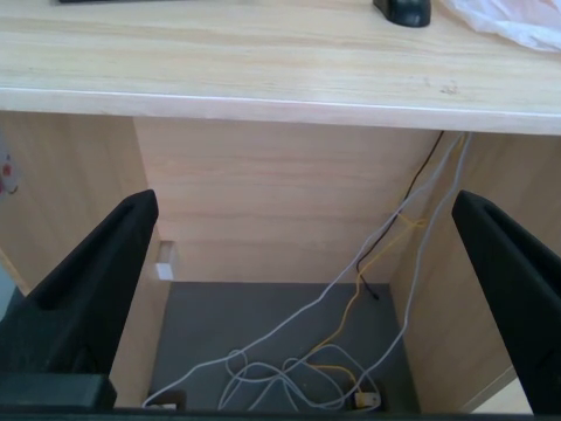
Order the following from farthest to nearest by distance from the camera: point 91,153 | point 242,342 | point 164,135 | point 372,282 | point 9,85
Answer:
point 372,282 > point 242,342 > point 164,135 > point 91,153 > point 9,85

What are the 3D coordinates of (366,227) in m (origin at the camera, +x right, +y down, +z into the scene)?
(0.236, 0.050, 1.063)

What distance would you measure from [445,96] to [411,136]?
58.9 centimetres

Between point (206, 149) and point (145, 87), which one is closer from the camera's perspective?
point (145, 87)

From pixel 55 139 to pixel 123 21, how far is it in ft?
0.755

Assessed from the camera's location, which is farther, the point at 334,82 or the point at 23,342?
the point at 334,82

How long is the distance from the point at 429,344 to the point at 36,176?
94.6cm

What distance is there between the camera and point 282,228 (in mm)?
1053

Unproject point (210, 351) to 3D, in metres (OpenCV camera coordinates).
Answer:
(-0.197, 0.397, 1.064)

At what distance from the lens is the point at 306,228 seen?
105.7 centimetres

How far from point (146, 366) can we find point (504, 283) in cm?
103.3

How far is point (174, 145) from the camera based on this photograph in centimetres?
84.1

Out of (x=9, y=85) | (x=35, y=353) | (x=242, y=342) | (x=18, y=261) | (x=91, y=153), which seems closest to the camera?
(x=35, y=353)

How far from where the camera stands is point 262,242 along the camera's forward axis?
3.576 ft

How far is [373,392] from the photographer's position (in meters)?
1.035

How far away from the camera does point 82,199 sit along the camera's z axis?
0.579m

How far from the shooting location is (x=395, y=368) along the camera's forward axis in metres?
1.080

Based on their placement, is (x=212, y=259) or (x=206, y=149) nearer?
(x=206, y=149)

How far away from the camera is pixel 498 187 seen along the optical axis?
73.2 centimetres

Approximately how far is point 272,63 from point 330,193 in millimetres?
669

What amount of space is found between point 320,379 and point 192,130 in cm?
73.6

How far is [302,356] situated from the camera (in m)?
1.075

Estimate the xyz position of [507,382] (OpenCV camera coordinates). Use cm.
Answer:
(42.2, 32.0, 70.1)
